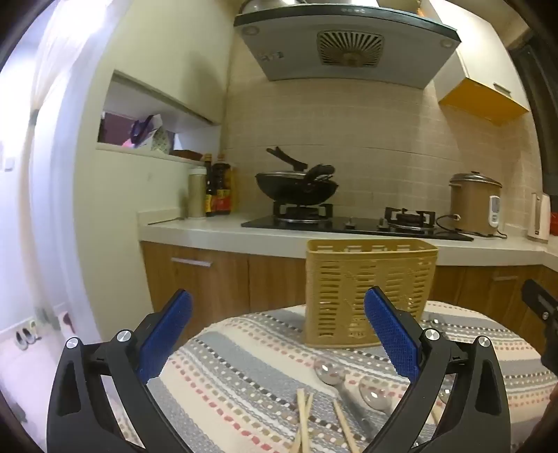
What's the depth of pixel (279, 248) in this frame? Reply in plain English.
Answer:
Pixel (279, 248) has a depth from the camera of 503 millimetres.
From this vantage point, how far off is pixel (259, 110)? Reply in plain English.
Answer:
From the lens, pixel (259, 110) is about 1045 millimetres away.
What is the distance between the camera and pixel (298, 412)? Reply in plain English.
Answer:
In camera coordinates, pixel (298, 412) has a depth of 165 millimetres.
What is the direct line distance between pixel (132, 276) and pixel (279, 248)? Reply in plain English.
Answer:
The distance from pixel (132, 276) to pixel (279, 248) is 508 millimetres.
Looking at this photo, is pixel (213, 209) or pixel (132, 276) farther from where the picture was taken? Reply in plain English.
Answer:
Between pixel (213, 209) and pixel (132, 276), the greater distance from the camera belongs to pixel (213, 209).
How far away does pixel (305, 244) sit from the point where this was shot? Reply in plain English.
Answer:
The distance between the camera and pixel (305, 244) comes out to 487 millimetres.
